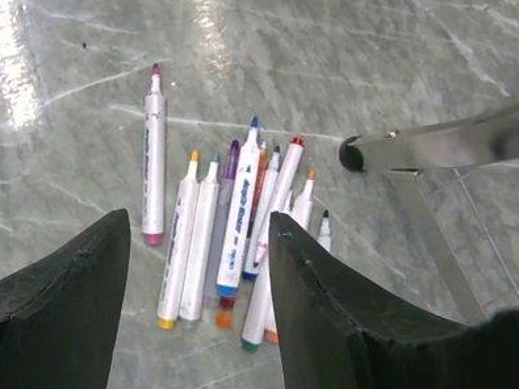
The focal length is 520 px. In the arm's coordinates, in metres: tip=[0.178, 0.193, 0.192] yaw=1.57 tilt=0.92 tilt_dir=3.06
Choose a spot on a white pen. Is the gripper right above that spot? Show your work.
White pen: pixel (188, 188)
Going straight down, the gripper lands at: (180, 201)
Offset right in the picture ≈ 0.005 m
Offset up in the picture ≈ 0.008 m
Picture right, in the arm's axes = (cos(yaw), sin(yaw)) = (cos(1.57), sin(1.57)) = (0.001, 1.000)
Picture up, in the arm's axes = (-sin(yaw), cos(yaw)) = (-1.000, 0.001)
Move = offset right × picture right + offset up × picture up = 0.005 × (0.001, 1.000) + 0.008 × (-1.000, 0.001) = (-0.008, 0.005) m
New position = tip + move = (0.178, 0.193) + (-0.008, 0.005) = (0.170, 0.198) m
Length of the move = √((-0.008)² + 0.005²) = 0.009 m
Lined up (within 0.02 m)? 0.009 < 0.02, so yes
